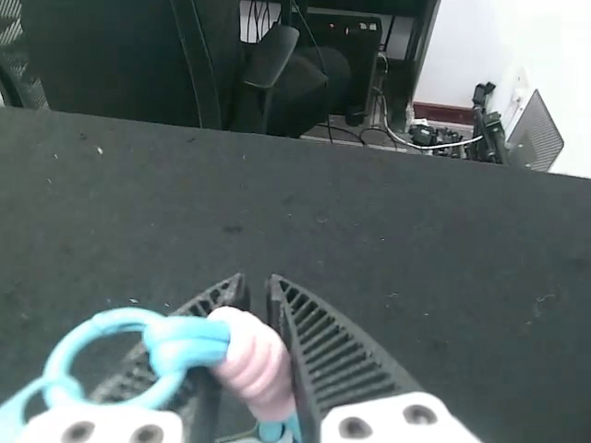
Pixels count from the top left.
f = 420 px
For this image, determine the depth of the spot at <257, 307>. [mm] 258 millimetres
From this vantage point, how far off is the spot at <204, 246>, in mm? 284 millimetres
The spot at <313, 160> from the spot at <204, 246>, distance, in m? 0.111 metres
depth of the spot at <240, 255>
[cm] 27.9 centimetres
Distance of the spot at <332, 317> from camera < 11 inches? yep
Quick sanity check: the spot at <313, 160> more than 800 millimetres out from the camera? nope
